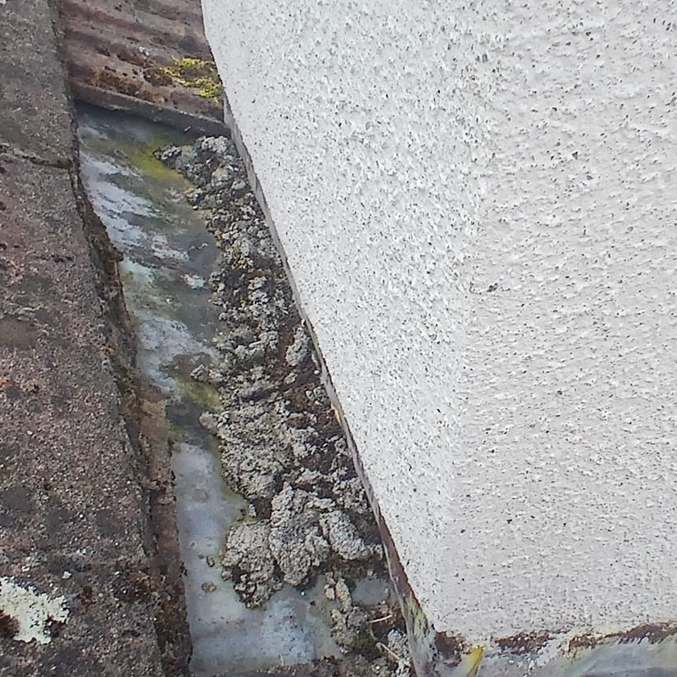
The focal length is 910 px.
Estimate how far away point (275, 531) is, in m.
0.87
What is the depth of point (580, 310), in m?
0.57
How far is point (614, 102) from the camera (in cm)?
48.7
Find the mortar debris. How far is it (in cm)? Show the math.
Position in the image: (280, 420)
Edge pixels: (205, 138), (339, 643)
Apparent size = √((339 - 205)² + (643 - 138)²) = 522 px
Real size ≈ 53.9 cm
Distance = focal length · real size / apparent size = 910 · 53.9 / 522 = 94.0 cm
